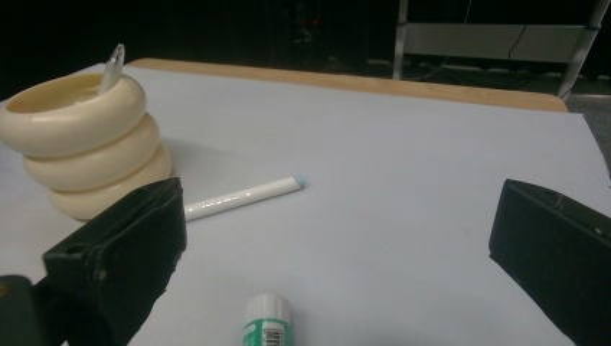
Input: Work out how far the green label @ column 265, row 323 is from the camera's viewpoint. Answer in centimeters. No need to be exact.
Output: 16 cm
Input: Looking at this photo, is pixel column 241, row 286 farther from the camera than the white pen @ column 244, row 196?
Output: nope
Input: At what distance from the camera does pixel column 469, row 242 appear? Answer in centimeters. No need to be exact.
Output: 22 cm
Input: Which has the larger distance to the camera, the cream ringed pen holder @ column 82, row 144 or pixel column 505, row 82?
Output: pixel column 505, row 82
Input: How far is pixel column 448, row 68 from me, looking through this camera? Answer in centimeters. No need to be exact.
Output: 193 cm
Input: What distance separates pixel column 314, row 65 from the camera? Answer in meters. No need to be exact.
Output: 2.03 m
